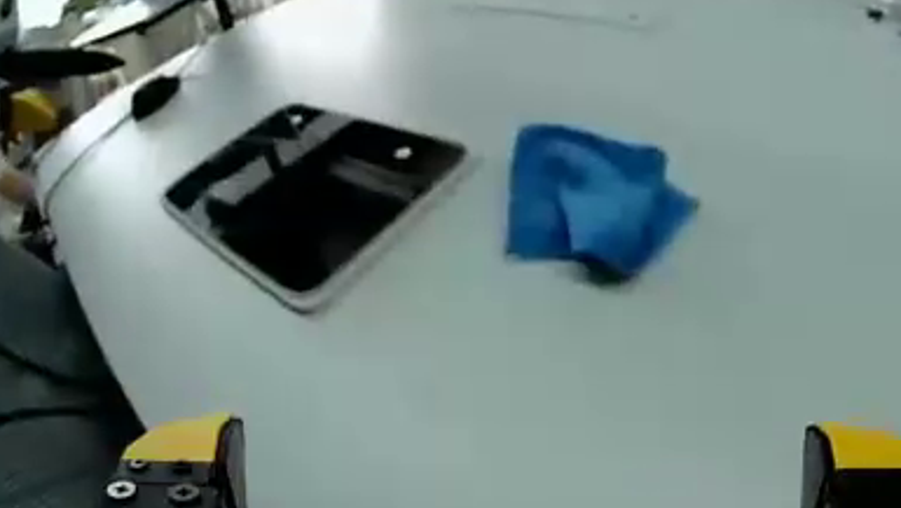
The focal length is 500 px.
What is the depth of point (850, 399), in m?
0.167
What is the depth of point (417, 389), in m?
0.205
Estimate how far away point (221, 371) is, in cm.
21.8
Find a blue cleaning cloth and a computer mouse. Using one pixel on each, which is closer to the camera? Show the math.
Blue cleaning cloth: at (595, 202), depth ≈ 26.1 cm
Computer mouse: at (153, 92), depth ≈ 53.2 cm
Compare the depths: 26.1 < 53.2
Answer: blue cleaning cloth
